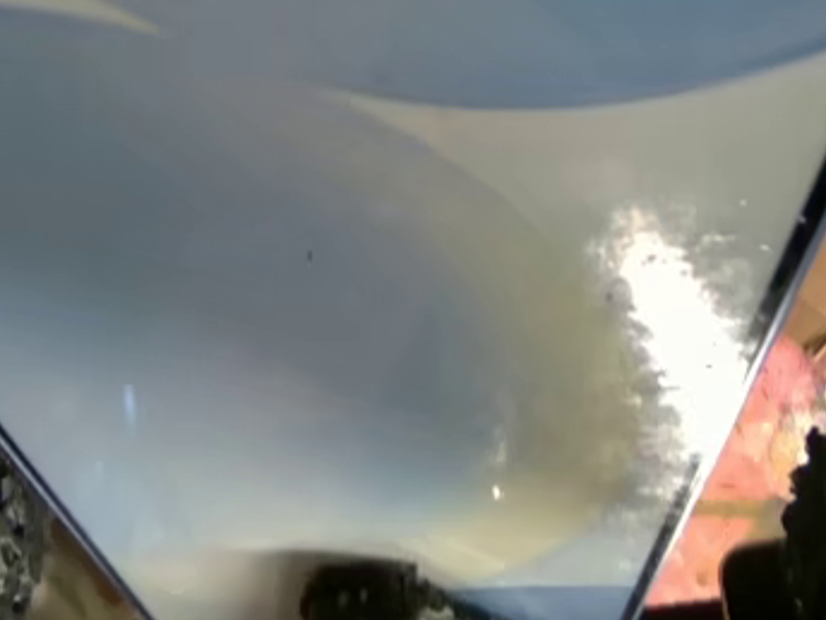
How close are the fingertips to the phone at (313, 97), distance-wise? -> 5.6 centimeters
